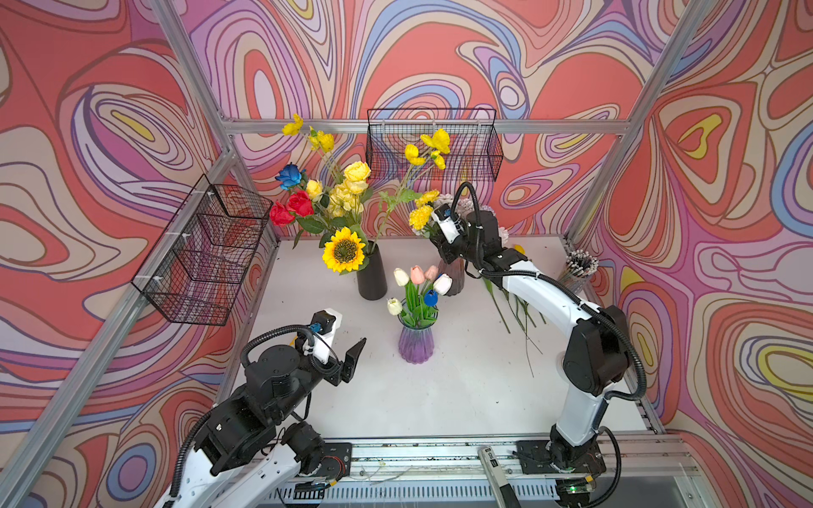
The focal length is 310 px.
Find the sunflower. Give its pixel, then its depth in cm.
(343, 253), 66.7 cm
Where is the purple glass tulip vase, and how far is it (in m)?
(415, 347), 0.965 m
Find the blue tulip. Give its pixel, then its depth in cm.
(432, 296), 67.8 cm
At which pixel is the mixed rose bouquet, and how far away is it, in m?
(310, 208), 0.695 m
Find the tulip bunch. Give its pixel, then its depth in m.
(422, 288), 0.779 m
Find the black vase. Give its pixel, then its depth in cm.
(370, 286), 103.2 cm
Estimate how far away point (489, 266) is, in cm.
65.1
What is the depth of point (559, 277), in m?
1.00
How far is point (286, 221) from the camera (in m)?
0.74
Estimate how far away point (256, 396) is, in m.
0.45
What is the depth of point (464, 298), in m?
1.06
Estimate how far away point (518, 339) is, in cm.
95.4
